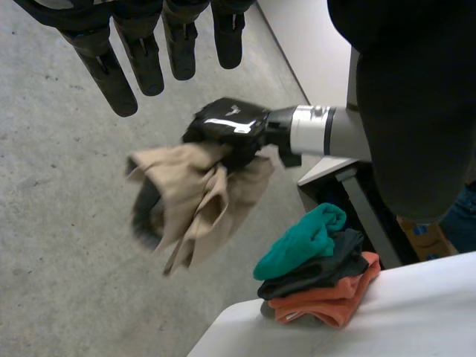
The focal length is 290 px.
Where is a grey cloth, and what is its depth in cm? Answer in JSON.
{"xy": [321, 271], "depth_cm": 57.2}
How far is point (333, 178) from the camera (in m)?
1.870
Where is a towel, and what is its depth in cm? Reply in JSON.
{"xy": [306, 241], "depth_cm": 57.5}
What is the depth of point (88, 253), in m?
0.688
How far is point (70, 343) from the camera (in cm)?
59.3
